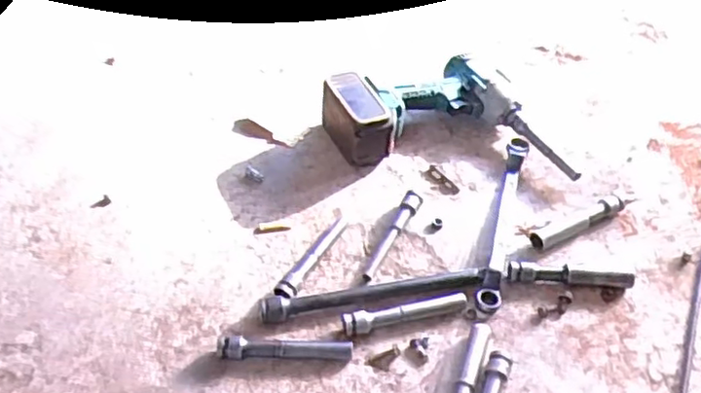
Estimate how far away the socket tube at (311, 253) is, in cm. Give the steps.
Edge pixels: (341, 215), (281, 296)
Physical size across the line of sight ≈ 10.9 cm
Apparent size = √((341 - 281)² + (296 - 215)²) = 101 px
Focal length ≈ 660 px
Distance from the camera = focal length × physical size / apparent size = 660 × 10.9 / 101 = 71.2 cm
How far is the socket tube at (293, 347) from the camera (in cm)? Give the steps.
Edge pixels: (216, 347), (353, 348)
Physical size across the line of sight ≈ 12.9 cm
Apparent size = √((353 - 216)² + (348 - 347)²) = 137 px
Distance from the camera = focal length × physical size / apparent size = 660 × 12.9 / 137 = 62.1 cm
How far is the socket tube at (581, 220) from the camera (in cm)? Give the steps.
Edge pixels: (531, 244), (624, 201)
Physical size across the line of sight ≈ 11.6 cm
Apparent size = √((624 - 531)² + (244 - 201)²) = 102 px
Distance from the camera = focal length × physical size / apparent size = 660 × 11.6 / 102 = 75.1 cm
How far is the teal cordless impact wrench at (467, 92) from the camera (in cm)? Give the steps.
Edge pixels: (324, 82), (580, 176)
Physical size across the line of sight ≈ 34.1 cm
Apparent size = √((580 - 324)² + (176 - 82)²) = 273 px
Distance from the camera = focal length × physical size / apparent size = 660 × 34.1 / 273 = 82.4 cm
